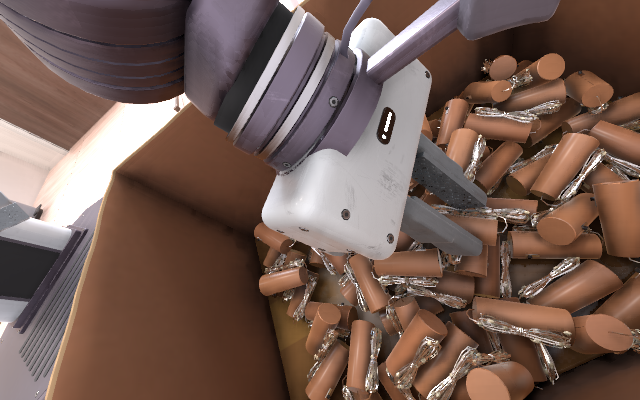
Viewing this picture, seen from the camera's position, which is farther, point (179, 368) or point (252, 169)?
point (252, 169)

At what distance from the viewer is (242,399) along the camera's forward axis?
0.654ft

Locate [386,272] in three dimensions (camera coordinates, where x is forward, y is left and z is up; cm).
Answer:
(20.3, -5.4, -5.8)

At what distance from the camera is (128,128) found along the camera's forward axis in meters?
1.798

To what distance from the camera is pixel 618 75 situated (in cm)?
20.6

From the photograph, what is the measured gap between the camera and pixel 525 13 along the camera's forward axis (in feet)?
0.225

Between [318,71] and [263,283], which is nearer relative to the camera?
[318,71]

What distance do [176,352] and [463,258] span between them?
0.220m

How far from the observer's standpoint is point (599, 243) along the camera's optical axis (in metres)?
0.170

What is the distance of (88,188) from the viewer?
161.4cm

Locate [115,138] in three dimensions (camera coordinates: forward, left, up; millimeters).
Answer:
(1850, 1505, 452)

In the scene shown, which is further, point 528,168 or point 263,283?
point 263,283

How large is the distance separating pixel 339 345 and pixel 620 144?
0.877ft

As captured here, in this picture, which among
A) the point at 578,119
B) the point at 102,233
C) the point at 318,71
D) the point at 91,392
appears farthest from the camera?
the point at 578,119

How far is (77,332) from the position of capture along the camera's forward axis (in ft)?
0.461

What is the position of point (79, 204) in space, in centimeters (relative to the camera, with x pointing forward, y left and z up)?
(155.5, 148.7, -2.8)

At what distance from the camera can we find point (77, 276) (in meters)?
0.510

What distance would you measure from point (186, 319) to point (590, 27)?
40.0 centimetres

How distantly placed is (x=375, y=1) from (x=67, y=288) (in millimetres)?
713

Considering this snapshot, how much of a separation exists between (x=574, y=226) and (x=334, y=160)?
0.178 meters

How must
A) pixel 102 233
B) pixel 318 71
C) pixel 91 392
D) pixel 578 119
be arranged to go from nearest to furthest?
pixel 318 71 → pixel 91 392 → pixel 102 233 → pixel 578 119

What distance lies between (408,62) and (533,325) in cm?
17.2

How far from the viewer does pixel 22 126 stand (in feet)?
7.318
